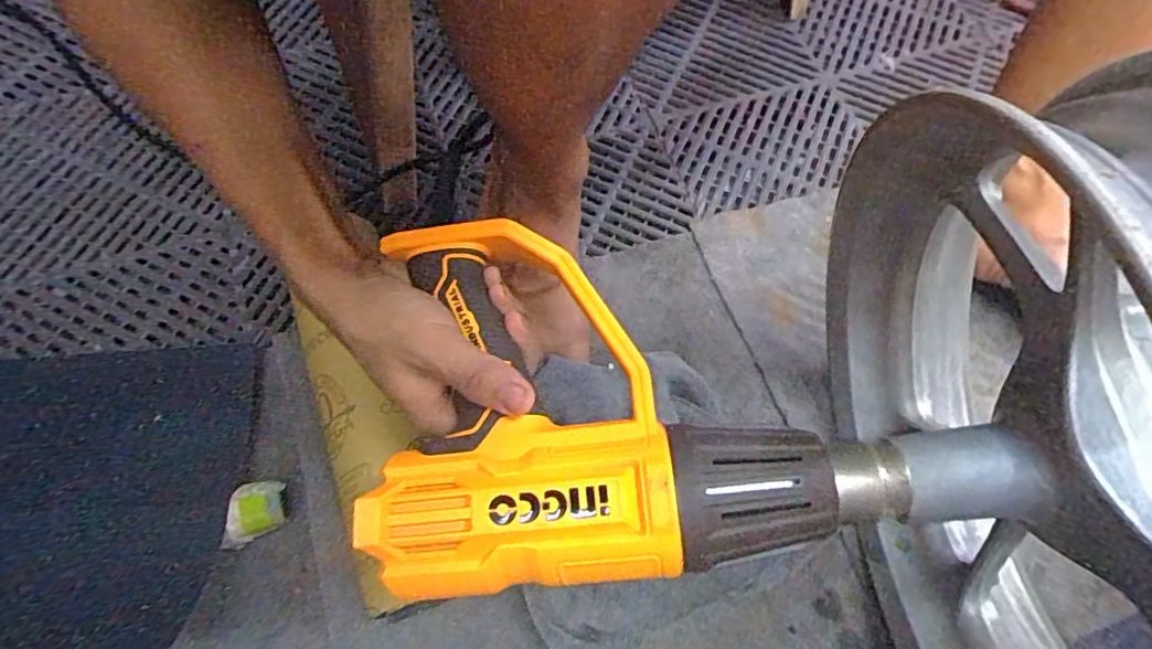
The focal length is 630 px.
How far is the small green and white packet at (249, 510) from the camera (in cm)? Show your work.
Edges: (243, 483), (243, 546)
Physical span ≈ 4.2 cm
Apparent span = 546 - 483 = 63 px
Depth = focal length * physical span / apparent span = 630 * 4.2 / 63 = 42.0 cm
